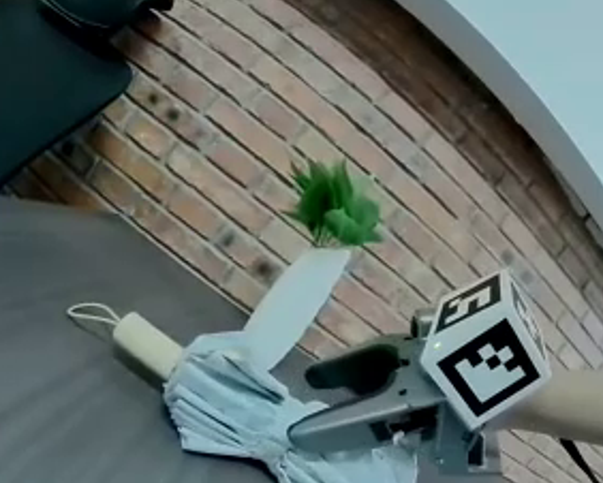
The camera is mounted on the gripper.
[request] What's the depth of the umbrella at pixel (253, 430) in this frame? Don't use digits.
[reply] two hundred thirty-one millimetres
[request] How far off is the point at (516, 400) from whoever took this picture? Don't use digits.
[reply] one hundred forty-eight millimetres
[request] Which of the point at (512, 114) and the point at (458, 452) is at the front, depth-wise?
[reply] the point at (458, 452)
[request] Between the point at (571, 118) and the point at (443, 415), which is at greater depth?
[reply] the point at (571, 118)
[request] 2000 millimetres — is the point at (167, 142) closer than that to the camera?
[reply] yep
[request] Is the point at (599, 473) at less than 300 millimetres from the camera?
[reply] nope
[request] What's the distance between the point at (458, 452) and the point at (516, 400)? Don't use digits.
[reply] sixty-one millimetres
